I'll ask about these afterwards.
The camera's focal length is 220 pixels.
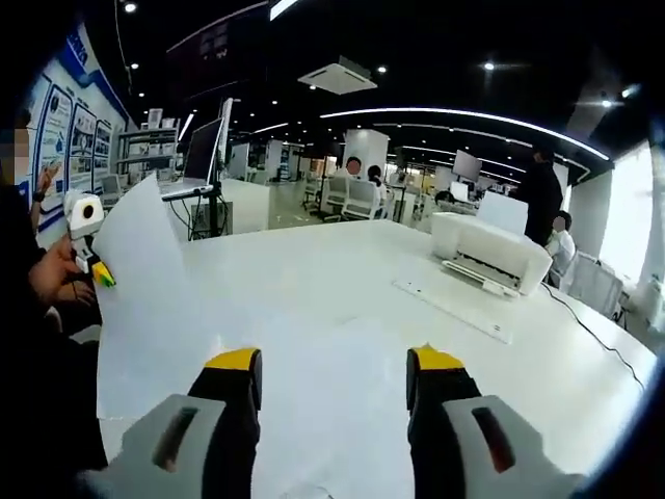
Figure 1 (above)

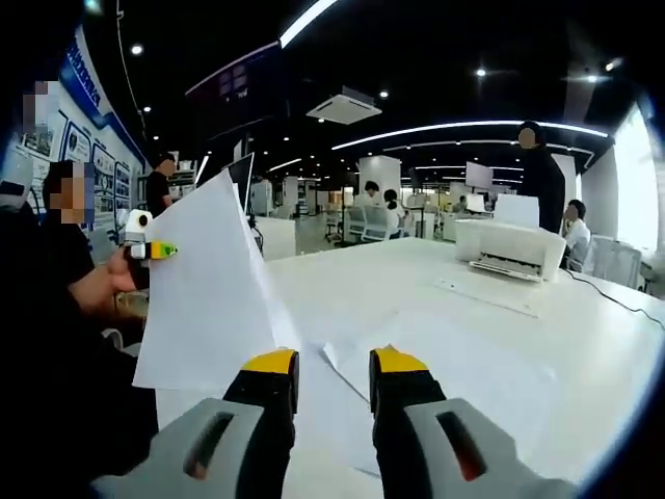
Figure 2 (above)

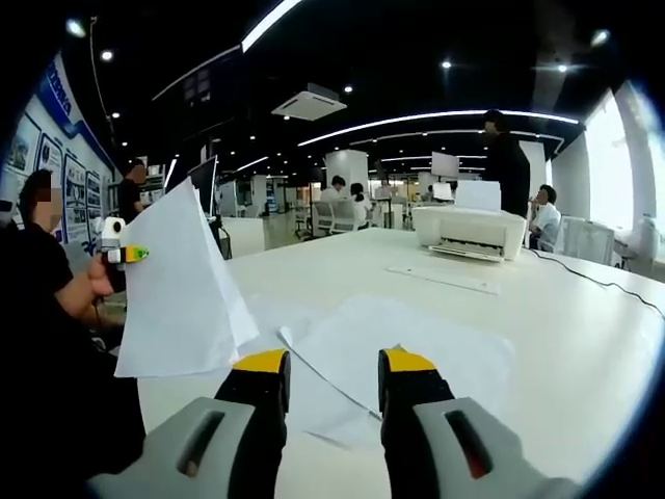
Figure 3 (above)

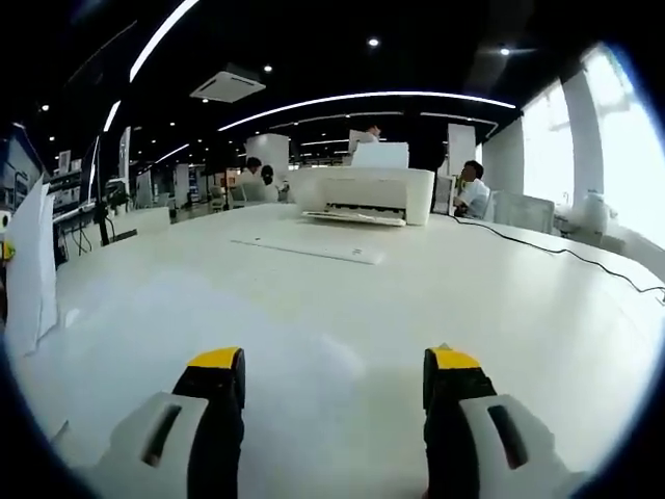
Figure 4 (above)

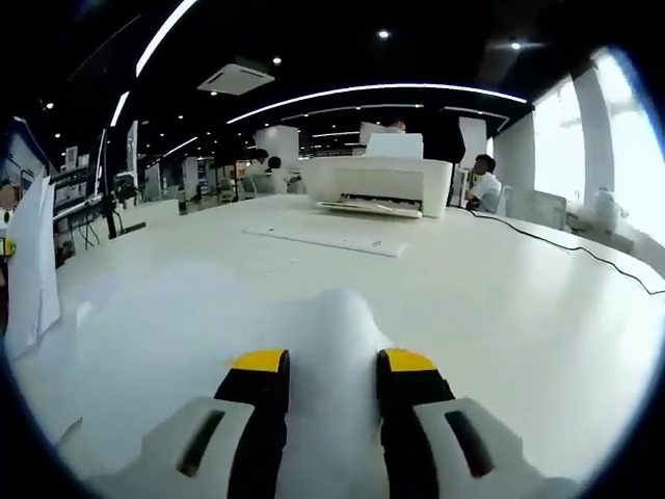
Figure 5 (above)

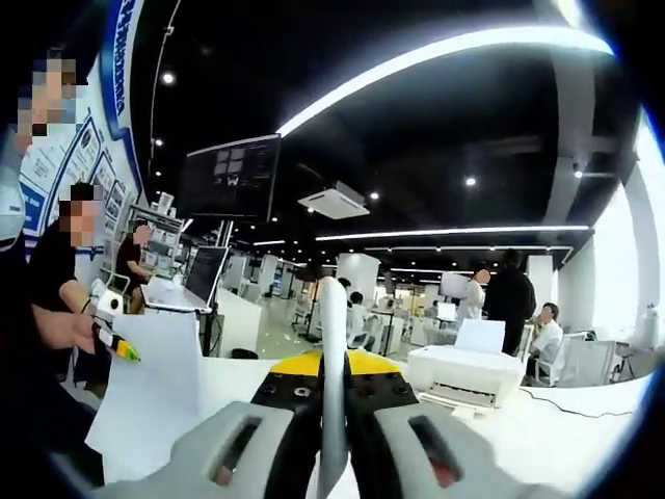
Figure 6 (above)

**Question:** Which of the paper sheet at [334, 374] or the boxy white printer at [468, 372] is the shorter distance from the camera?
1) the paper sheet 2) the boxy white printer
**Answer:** 1) the paper sheet

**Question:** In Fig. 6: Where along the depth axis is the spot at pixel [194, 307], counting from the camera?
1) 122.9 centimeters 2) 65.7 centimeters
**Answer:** 2) 65.7 centimeters

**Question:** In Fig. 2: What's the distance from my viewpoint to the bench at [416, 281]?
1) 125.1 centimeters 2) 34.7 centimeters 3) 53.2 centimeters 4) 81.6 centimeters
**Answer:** 3) 53.2 centimeters

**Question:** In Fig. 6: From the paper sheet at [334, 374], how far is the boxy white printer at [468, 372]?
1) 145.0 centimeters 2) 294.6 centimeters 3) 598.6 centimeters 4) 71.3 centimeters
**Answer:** 4) 71.3 centimeters

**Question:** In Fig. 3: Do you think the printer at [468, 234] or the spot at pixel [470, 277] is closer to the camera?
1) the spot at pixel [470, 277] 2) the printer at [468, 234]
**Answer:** 1) the spot at pixel [470, 277]

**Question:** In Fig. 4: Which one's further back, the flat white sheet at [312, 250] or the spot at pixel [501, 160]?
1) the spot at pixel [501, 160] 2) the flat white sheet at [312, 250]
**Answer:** 1) the spot at pixel [501, 160]

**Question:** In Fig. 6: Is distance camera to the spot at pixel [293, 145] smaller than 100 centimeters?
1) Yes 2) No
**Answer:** 2) No

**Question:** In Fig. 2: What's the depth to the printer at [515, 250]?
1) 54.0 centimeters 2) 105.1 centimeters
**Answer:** 1) 54.0 centimeters

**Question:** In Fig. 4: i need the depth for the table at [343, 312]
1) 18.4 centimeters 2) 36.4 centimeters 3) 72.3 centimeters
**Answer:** 1) 18.4 centimeters

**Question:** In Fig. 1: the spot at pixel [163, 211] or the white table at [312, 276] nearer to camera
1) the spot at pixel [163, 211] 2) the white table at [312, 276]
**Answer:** 1) the spot at pixel [163, 211]

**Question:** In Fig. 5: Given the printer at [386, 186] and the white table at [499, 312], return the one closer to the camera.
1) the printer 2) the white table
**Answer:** 2) the white table

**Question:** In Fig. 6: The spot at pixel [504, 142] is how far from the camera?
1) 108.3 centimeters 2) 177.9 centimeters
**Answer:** 2) 177.9 centimeters

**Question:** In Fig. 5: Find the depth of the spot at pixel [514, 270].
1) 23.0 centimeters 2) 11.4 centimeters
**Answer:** 1) 23.0 centimeters

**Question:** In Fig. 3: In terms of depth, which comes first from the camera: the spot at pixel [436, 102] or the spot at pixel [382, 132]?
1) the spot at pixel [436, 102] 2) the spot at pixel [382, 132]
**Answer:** 1) the spot at pixel [436, 102]

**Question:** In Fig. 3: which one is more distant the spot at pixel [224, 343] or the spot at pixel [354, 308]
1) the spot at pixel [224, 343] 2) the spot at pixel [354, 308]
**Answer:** 2) the spot at pixel [354, 308]

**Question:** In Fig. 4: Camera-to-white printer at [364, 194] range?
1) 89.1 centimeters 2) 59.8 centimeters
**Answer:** 2) 59.8 centimeters

